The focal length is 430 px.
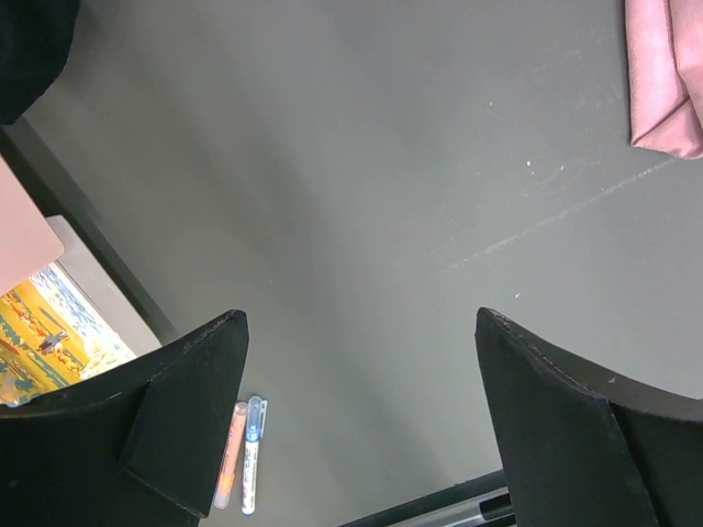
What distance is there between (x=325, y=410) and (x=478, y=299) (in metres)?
0.16

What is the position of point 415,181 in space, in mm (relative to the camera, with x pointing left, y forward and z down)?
(-39, 288, -55)

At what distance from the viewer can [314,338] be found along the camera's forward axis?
1.109 ft

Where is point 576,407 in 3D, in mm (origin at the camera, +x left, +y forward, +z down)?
(-40, 78, 26)

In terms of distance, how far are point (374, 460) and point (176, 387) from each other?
1.057 ft

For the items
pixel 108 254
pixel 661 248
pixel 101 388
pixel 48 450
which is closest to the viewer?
pixel 48 450

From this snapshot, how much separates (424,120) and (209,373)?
0.22 metres

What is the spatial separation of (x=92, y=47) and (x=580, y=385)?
33.6 cm

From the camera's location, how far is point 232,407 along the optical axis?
0.13m

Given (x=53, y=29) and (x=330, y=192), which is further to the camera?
(x=330, y=192)

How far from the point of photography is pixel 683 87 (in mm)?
247

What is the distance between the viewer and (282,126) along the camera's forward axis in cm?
28.4

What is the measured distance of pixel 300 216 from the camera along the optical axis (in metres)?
0.30

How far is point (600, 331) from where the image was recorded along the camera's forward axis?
0.31m

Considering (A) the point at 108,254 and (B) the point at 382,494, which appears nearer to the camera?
(A) the point at 108,254

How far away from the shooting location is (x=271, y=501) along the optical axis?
0.41 metres

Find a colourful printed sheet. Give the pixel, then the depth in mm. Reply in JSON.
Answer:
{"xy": [45, 329], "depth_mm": 301}

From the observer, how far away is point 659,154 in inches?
10.47
